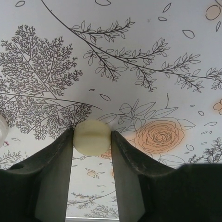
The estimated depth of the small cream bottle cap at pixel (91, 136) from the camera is 13.7 cm.
